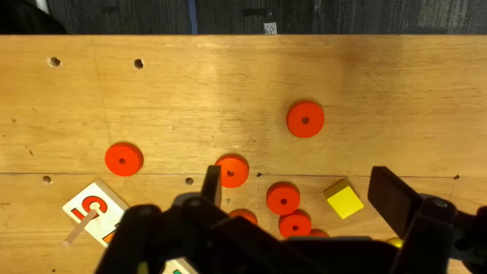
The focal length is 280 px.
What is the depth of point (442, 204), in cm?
11.4
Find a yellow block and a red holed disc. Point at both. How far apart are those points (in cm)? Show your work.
Yellow block: pixel (340, 196), depth: about 29.2 cm
Red holed disc: pixel (124, 158), depth: about 28.8 cm
Gap in the image plane: about 22.8 cm
Depth gap = 29.2 - 28.8 = 0.4 cm
Straight-line distance = sqrt(gap in the image plane^2 + depth gap^2) = sqrt(22.8^2 + 0.4^2) = 22.8 cm
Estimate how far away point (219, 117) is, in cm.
28.1
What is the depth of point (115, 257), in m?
0.085
